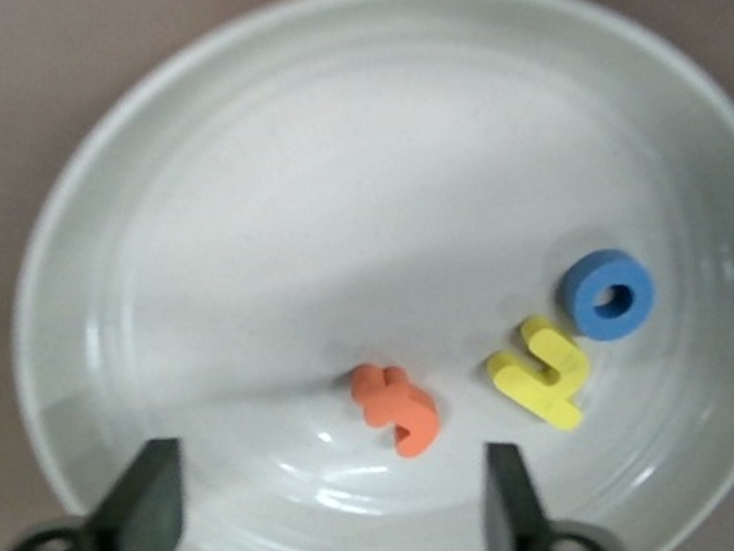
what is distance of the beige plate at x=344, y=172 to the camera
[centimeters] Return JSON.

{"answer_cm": 18.7}

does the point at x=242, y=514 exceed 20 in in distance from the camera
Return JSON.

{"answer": false}

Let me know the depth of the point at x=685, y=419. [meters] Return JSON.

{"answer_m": 0.218}

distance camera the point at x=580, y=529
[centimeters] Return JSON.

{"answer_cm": 11.8}

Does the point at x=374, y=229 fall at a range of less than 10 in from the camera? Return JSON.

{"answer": true}

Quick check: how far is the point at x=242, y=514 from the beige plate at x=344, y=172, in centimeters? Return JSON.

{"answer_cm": 11.2}

